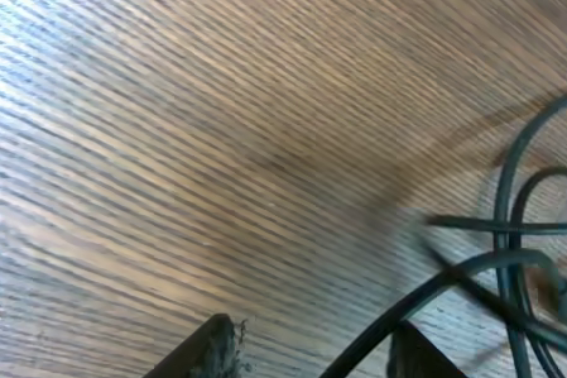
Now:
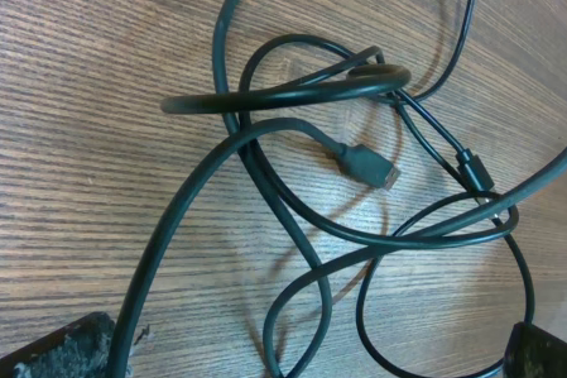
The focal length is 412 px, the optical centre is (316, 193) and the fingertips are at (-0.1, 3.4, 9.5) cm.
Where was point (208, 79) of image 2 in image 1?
[495, 191]
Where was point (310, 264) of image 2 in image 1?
out of view
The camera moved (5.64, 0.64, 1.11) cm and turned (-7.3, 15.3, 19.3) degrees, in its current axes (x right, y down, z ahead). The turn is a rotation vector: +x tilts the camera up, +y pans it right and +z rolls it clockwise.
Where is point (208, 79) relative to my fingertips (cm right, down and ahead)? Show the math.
In image 1: (495, 191)
Lens distortion: small
Corrected for the turn = (495, 191) rotated by (7.3, -15.3, -19.3) degrees = (360, 103)
Shift in x = 360 - 208 = 152 px
Pixels from centre = 360 - 316 = 44 px
Depth = (focal length * move right - pixels from centre * move ahead) / shift = (412 * 5.64 - 44 * 1.11) / 152 = (2323.68 - 48.84) / 152 = 2274.84 / 152 = 15.0 cm
Right of the camera = (x - centre x) * depth / focal length = (208 - 316) * 15.0 / 412 = -3.9 cm
Down from the camera = (y - centre y) * depth / focal length = (79 - 193) * 15.0 / 412 = -4.2 cm
From the fingertips = (right, down, depth) - fingertips = (-3.9, -4.2, 15.0) - (-0.1, 3.4, 9.5) = (-3.8, -7.6, 5.5) cm
Between the fingers? no
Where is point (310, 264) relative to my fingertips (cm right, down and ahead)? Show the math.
In image 1: out of view, so can't triangulate
Estimated depth ~ 17.5 cm
Right of the camera = (x - centre x) * depth / focal length = (310 - 316) * 17.5 / 412 = -0.3 cm
Down from the camera = (y - centre y) * depth / focal length = (264 - 193) * 17.5 / 412 = 3.0 cm
From the fingertips = (right, down, depth) - fingertips = (-0.3, 3.0, 17.5) - (-0.1, 3.4, 9.5) = (-0.2, -0.4, 8.0) cm
Between the fingers? no
